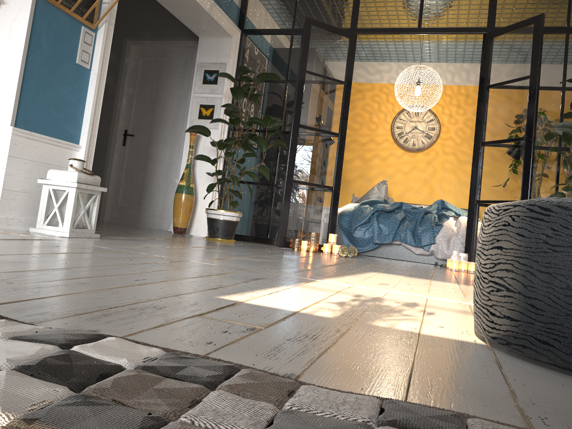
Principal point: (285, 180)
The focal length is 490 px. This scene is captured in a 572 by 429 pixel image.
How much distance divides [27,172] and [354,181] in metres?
5.44

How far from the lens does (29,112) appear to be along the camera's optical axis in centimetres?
297

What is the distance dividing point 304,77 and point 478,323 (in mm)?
3984

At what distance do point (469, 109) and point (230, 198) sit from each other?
426 centimetres

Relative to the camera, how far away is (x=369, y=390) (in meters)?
0.71

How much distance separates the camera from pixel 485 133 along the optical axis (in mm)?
4675

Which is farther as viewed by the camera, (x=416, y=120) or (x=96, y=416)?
(x=416, y=120)

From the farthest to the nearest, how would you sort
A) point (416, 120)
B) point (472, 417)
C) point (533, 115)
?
point (416, 120), point (533, 115), point (472, 417)

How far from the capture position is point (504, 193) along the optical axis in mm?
4391

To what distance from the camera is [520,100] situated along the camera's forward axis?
4383 millimetres

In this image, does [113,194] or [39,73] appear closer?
[39,73]

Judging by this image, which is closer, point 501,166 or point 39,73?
point 39,73

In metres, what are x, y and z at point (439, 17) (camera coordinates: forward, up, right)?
(5.01, 1.66, 1.56)

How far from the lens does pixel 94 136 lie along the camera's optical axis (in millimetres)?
3492

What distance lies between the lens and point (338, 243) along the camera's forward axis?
5.53 meters

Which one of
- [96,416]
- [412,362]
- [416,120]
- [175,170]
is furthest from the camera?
[416,120]

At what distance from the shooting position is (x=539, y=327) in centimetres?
97

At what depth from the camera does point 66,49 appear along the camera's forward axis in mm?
3210

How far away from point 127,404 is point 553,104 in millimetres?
4958

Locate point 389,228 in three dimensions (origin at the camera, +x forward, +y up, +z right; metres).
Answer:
(5.28, -0.51, 1.10)

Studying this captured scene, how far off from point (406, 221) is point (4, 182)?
3917 mm

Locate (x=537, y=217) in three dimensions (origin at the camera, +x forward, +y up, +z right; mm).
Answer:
(1017, -75, 518)

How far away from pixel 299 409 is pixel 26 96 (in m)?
2.95
